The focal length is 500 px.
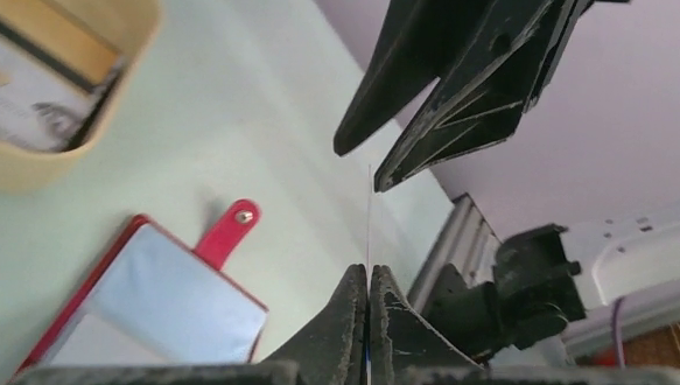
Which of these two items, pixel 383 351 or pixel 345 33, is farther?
pixel 345 33

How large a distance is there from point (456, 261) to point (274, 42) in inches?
13.14

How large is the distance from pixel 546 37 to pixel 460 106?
45 mm

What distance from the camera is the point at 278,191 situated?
42.2 cm

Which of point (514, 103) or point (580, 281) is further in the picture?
point (580, 281)

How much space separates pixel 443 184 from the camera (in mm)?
784

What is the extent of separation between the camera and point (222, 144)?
39.8 centimetres

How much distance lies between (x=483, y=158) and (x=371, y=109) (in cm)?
54.9

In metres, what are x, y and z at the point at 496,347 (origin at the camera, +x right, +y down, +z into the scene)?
(0.145, 0.143, 0.448)

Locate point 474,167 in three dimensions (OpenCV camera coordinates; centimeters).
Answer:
(20.6, -3.8, 75.6)

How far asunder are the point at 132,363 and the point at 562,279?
320 mm

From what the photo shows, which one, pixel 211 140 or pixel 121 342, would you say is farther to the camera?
pixel 211 140

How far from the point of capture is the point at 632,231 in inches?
15.29

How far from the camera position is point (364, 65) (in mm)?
756

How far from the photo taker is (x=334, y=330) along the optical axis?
93 millimetres

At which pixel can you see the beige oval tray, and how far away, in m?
(19,162), 0.230 m

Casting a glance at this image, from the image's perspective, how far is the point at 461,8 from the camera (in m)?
0.222

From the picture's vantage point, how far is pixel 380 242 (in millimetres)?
507
